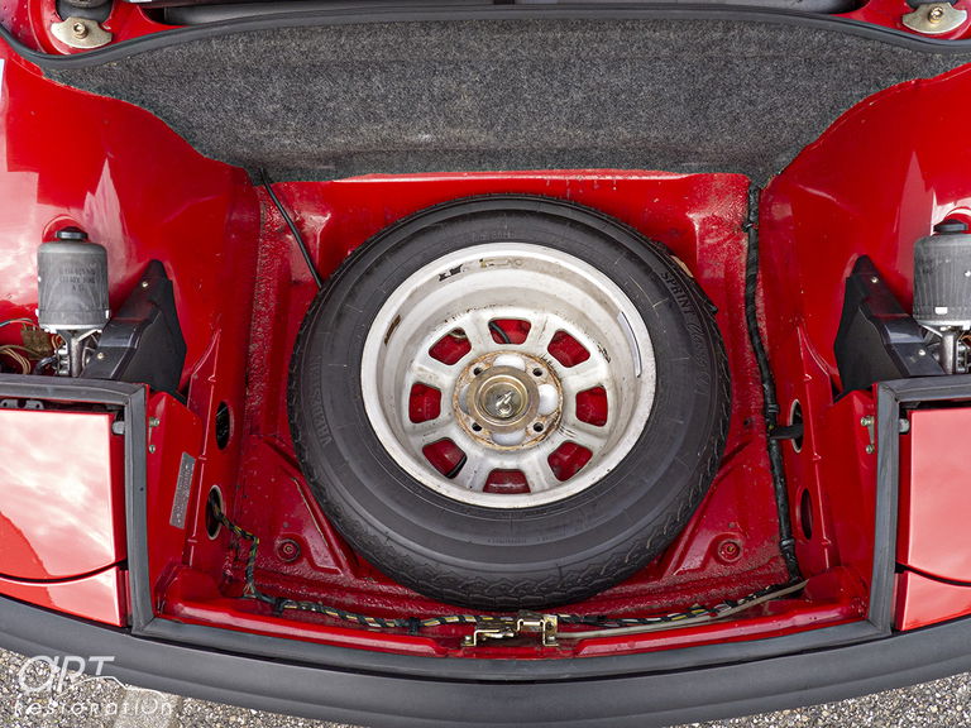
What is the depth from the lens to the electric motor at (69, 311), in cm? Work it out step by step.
Opposite edges: (72, 228), (72, 377)
Actual size parallel to the image plane ≈ 18.9 cm
Size in the image = 377 - 228 = 149 px
Focal length ≈ 790 px
Distance = focal length * actual size / size in the image = 790 * 18.9 / 149 = 100.2 cm
